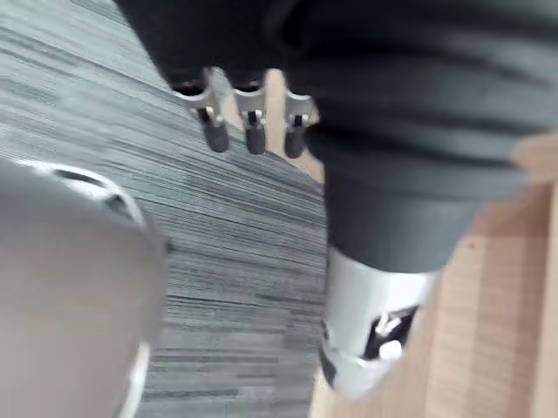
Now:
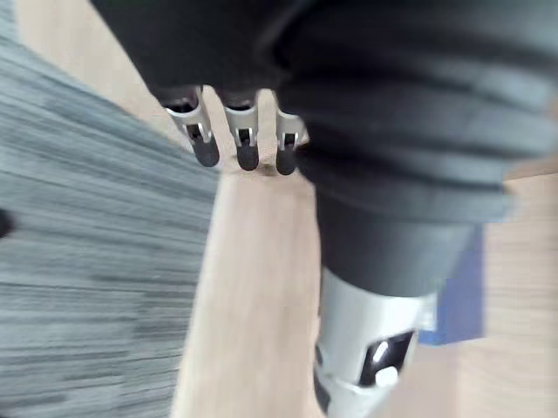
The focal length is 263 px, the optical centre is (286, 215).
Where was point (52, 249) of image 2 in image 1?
[233, 273]
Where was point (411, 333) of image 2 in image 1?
on the gripper
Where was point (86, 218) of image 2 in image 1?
[254, 248]
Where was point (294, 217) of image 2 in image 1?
hidden
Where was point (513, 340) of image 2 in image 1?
out of view
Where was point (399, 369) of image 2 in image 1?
on the gripper
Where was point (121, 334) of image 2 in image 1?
[275, 344]
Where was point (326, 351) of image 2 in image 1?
on the gripper
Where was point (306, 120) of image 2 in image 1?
on the gripper
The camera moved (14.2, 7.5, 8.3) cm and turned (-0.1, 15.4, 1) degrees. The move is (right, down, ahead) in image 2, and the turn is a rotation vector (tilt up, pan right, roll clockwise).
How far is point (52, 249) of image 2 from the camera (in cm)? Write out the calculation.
In image 1: (233, 273)
Lens distortion: small
With the camera's turn undone = (233, 273) rotated by (0.1, -15.4, -1) degrees = (154, 280)
Shift in x = 154 - 52 = 102 px
Pixels from centre = 154 - 286 = -132 px
Depth = (focal length × move right - pixels from centre × move ahead) / shift = (263 × 14.2 - (-132) × 8.3) / 102 = (3734.6 - (-1095.6)) / 102 = 4830.2 / 102 = 47.4 cm
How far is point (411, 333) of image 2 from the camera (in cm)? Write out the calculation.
In image 1: it moves with the camera, so can't triangulate
Depth ≈ 7.8 cm
